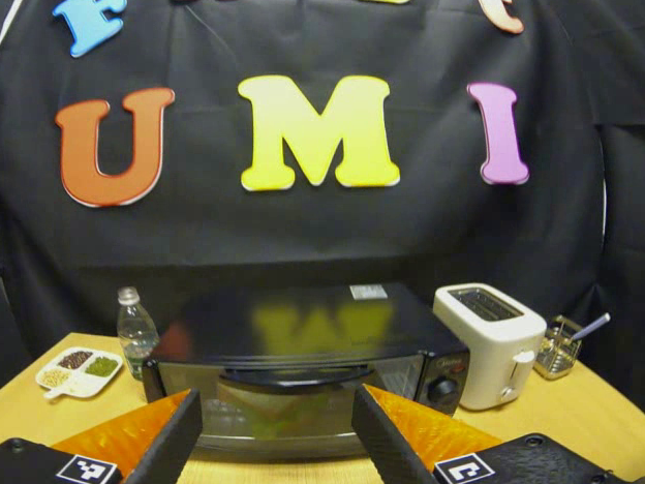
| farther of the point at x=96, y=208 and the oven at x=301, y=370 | The point at x=96, y=208 |
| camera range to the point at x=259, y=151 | 65.0cm |
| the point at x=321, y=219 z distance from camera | 67.2cm |
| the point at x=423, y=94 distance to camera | 69.4cm |
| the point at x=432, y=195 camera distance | 68.9cm |
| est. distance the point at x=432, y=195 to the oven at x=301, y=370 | 55.5cm |
